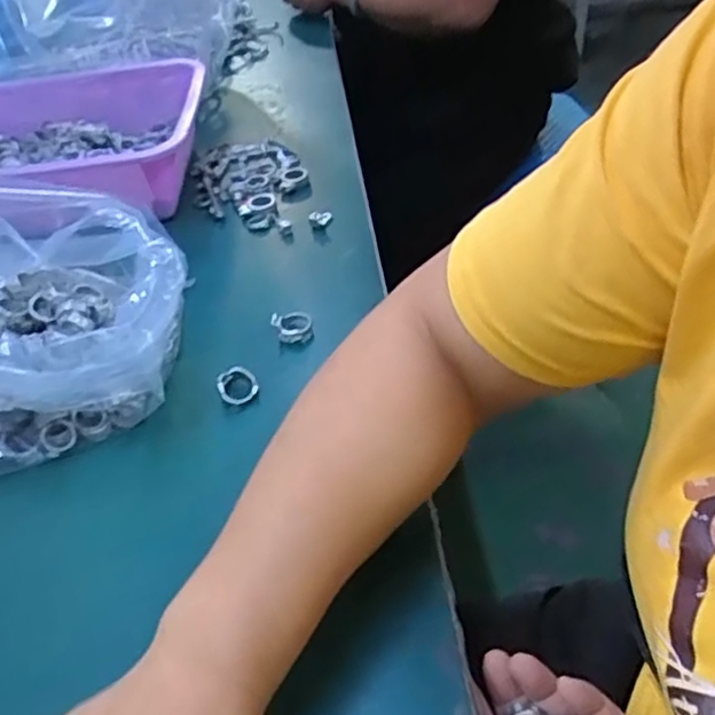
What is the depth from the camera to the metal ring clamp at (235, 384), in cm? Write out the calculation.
Edges: (216, 386), (259, 386)
True size across the line of sight: about 2.9 cm
Apparent size = 259 - 216 = 43 px
Focal length: about 710 px
Distance = focal length * true size / apparent size = 710 * 2.9 / 43 = 47.9 cm
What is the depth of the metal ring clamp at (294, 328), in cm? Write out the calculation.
Edges: (270, 323), (312, 323)
True size across the line of sight: about 3.1 cm
Apparent size = 312 - 270 = 42 px
Distance = focal length * true size / apparent size = 710 * 3.1 / 42 = 52.4 cm
